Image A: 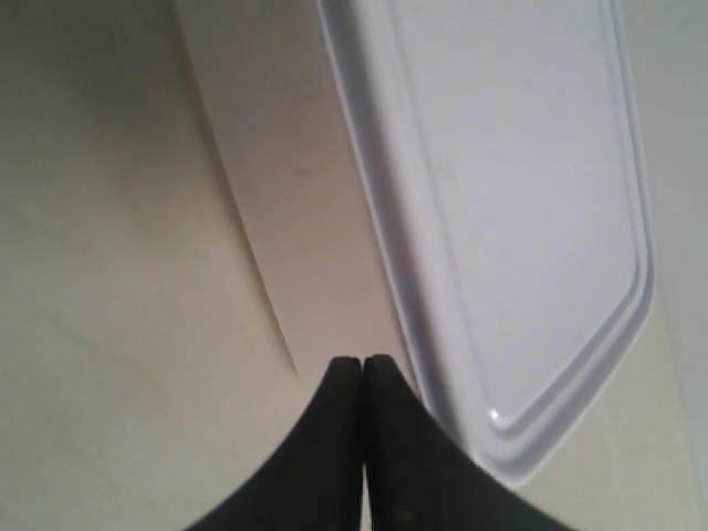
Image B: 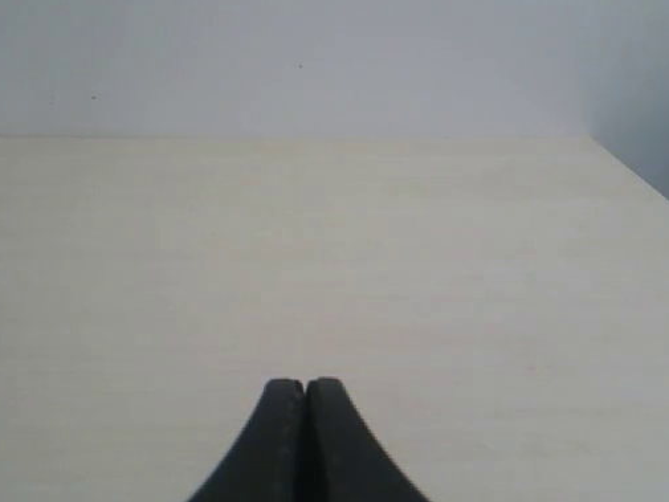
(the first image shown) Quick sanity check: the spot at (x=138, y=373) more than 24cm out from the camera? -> no
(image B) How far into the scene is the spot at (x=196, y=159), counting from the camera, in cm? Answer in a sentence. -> The spot at (x=196, y=159) sits about 64.3cm away.
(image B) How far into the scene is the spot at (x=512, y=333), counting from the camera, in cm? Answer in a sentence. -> That's 44.3cm.
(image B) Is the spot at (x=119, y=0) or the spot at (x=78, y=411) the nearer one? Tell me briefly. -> The spot at (x=78, y=411), I think.
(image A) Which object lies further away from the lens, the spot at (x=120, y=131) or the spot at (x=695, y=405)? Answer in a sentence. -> My answer is the spot at (x=695, y=405).
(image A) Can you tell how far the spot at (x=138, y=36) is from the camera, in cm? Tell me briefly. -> 13.8cm from the camera.
